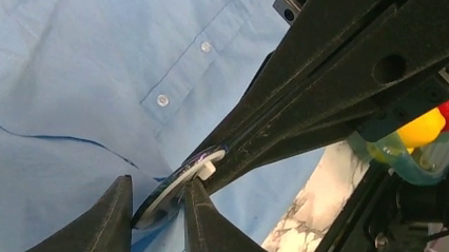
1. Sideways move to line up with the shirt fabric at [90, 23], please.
Left: 0.066m.
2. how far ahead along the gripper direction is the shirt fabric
0.214m.
